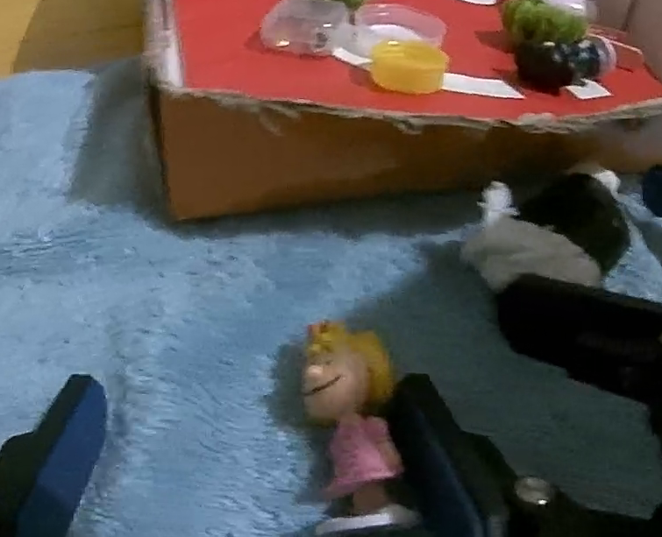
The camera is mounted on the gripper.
depth of the pink dress at pixel (x=361, y=462):
0.105 meters
proximity winner the roll at pixel (x=555, y=226) vs pixel (x=118, y=492):
pixel (x=118, y=492)
camera-to-pixel (x=385, y=47) distance:
0.199 meters
depth to pixel (x=455, y=151):
0.138 meters
lens-to-pixel (x=190, y=374) distance:
0.125 meters
pixel (x=15, y=35) distance from viewpoint:
0.236 meters
range to pixel (x=327, y=218):
0.161 meters
